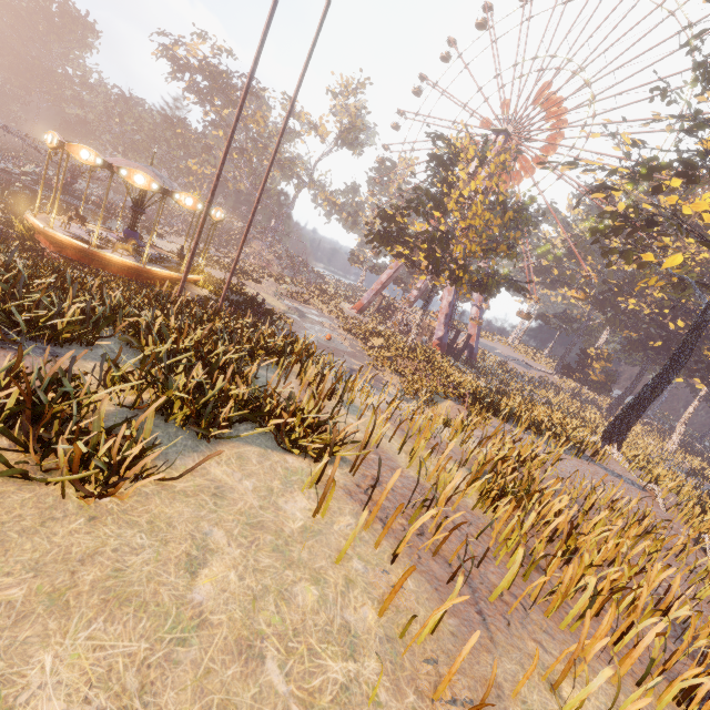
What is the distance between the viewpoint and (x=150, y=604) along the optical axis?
3.55 meters

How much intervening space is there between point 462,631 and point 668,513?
57.8 feet

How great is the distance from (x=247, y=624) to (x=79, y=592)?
165 cm

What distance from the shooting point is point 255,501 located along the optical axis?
5484 millimetres

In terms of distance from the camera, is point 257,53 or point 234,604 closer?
point 234,604

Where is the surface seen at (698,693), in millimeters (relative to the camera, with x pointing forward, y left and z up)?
(5211, -5040, -4975)

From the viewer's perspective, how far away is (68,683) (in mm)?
2773

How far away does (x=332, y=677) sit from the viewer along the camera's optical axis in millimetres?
3641

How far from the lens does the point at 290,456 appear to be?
23.1 ft

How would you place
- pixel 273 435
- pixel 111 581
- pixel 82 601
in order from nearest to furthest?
1. pixel 82 601
2. pixel 111 581
3. pixel 273 435

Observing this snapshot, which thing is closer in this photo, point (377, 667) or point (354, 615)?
point (377, 667)

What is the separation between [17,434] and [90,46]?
97.0m

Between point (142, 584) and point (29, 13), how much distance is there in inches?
3906

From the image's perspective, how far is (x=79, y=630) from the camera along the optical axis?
10.2 feet

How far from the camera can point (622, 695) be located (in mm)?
5211

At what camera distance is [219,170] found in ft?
37.0

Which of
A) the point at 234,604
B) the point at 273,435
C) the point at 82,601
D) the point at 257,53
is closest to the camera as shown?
the point at 82,601

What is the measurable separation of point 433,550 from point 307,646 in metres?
3.18

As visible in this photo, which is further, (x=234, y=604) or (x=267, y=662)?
(x=234, y=604)

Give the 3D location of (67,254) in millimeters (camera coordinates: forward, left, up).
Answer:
(15594, 12646, 4410)

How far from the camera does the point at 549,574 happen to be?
6.18 m

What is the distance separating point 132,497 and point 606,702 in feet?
23.1

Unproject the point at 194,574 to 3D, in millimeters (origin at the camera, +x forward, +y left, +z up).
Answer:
(4023, 1817, -2483)
